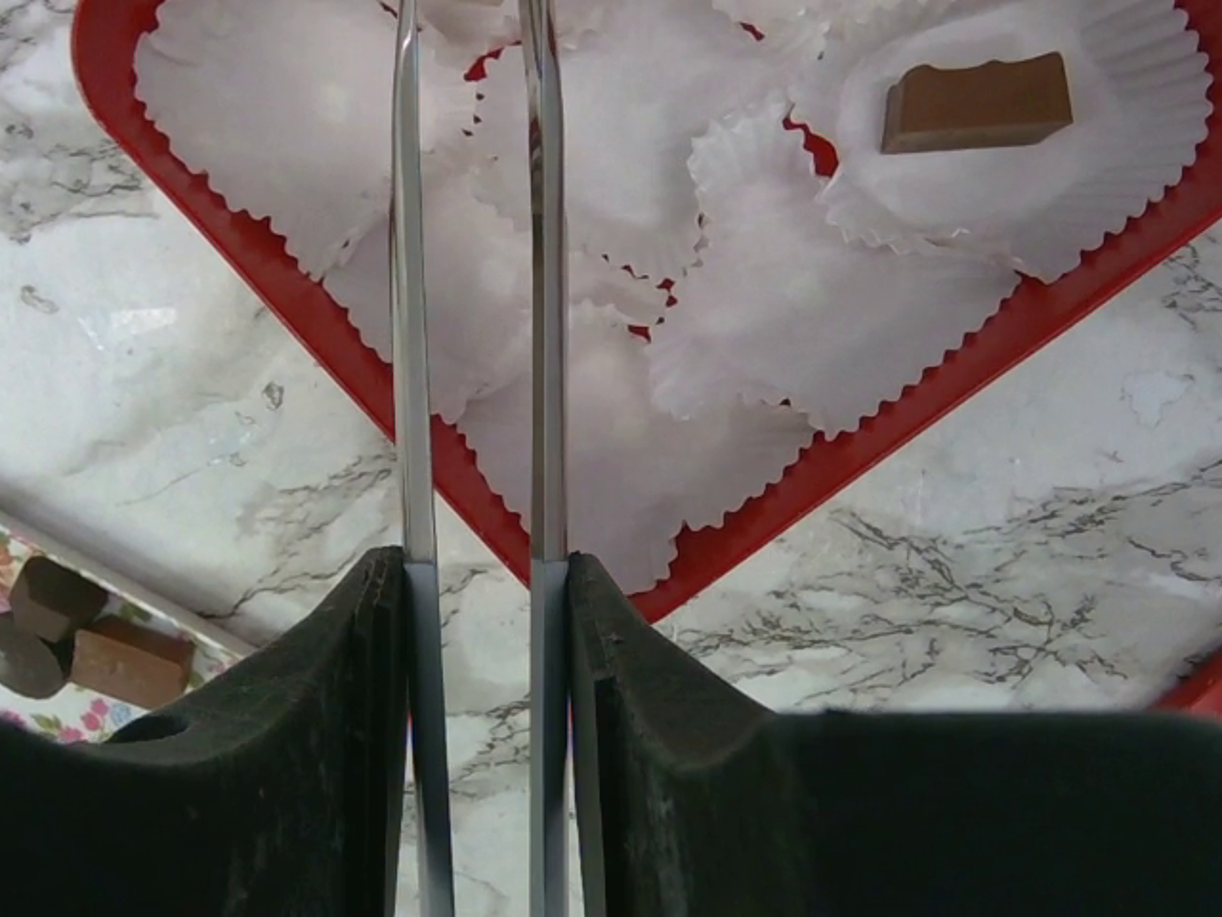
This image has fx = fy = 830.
The real-world width of the chocolate at (984, 106) is close to 1.7 cm.
